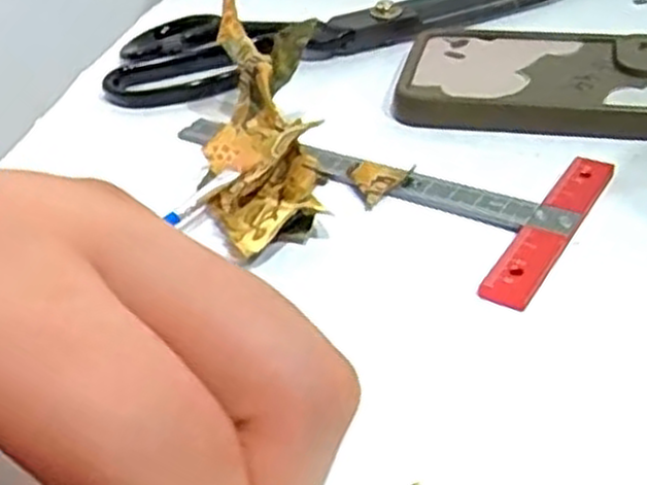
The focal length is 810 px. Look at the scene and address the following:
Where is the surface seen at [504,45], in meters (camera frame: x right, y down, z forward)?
(0.084, -0.091, 0.373)

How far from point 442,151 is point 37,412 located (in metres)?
0.252

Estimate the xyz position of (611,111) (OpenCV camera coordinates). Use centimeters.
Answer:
(11.4, -5.2, 31.4)

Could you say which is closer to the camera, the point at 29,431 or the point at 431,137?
the point at 29,431

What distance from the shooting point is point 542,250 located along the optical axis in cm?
25.4

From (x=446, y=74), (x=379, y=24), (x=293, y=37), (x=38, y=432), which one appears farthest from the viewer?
(x=379, y=24)

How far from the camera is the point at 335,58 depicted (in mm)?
400

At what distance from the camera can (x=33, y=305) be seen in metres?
0.110

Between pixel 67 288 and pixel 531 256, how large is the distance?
169mm

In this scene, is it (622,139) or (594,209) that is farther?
(622,139)

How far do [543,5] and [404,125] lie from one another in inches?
5.45

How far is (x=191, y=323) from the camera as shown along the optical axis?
118 mm

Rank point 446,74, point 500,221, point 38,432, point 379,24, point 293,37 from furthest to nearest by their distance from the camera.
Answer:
point 379,24 > point 446,74 > point 293,37 > point 500,221 > point 38,432

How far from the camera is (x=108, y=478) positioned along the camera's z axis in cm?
10.1

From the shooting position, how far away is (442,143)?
0.332 m

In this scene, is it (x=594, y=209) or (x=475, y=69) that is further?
(x=475, y=69)

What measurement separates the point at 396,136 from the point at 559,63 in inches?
3.14

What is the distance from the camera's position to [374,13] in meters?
0.405

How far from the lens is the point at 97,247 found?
123 millimetres

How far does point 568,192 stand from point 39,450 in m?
0.220

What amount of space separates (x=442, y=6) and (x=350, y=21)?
0.154 ft

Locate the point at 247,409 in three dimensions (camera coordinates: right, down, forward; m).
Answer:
(-0.011, 0.023, 0.115)

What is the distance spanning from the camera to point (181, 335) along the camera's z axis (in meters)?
0.117
